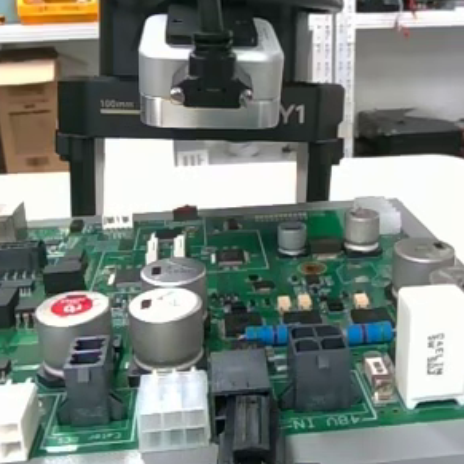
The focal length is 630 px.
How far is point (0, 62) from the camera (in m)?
2.34
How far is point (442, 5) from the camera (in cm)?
256.5
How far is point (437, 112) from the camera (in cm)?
286.3
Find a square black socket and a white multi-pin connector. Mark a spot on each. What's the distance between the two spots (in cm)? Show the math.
Square black socket: pixel (318, 364), depth ≈ 14.4 cm
White multi-pin connector: pixel (174, 408), depth ≈ 13.4 cm
Difference in the image plane ≈ 3.2 cm
Depth difference = 14.4 − 13.4 = 1.0 cm
Total distance = √(difference in the image plane² + depth difference²) = √(3.2² + 1.0²) = 3.4 cm
